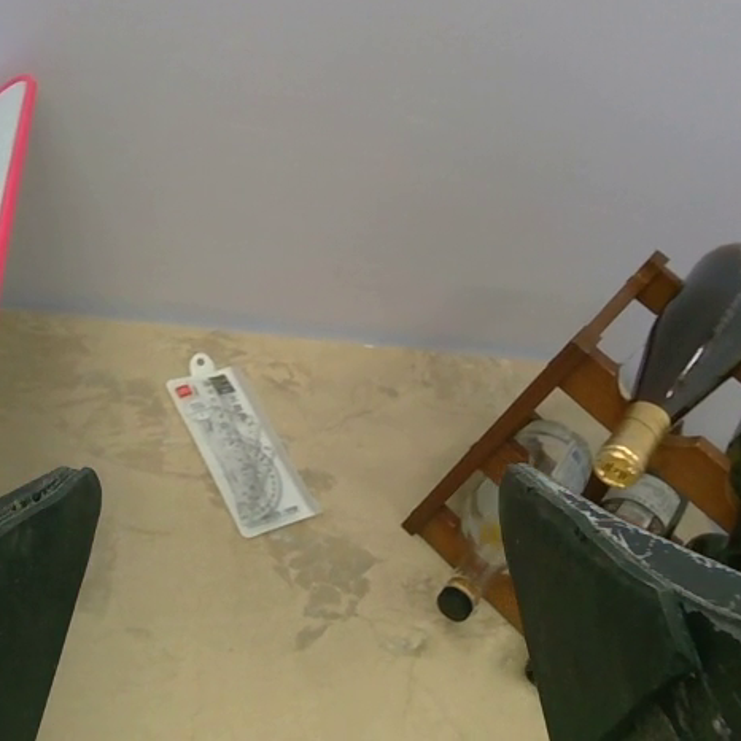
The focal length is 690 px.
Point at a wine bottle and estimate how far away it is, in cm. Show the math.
Position in the image: (706, 328)
Endpoints: (648, 339), (714, 388)
Apparent size = √((714 − 648)² + (388 − 339)²) = 82 px
Actual size ≈ 5.8 cm
Depth = focal length × actual size / apparent size = 690 × 5.8 / 82 = 48.8 cm
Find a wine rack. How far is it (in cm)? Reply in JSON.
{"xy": [689, 463], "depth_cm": 46.1}
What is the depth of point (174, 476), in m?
0.588
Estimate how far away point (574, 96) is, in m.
0.605
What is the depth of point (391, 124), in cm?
58.3
